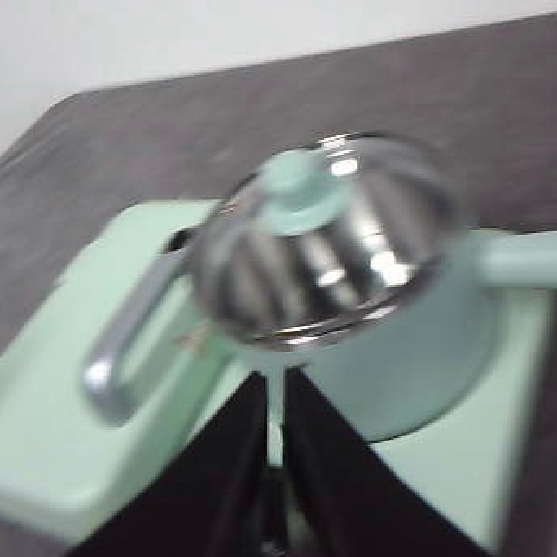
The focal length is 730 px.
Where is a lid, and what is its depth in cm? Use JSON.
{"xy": [341, 228], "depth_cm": 37.1}
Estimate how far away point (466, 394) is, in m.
0.387
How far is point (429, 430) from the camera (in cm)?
38.1
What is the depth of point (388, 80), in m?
0.786
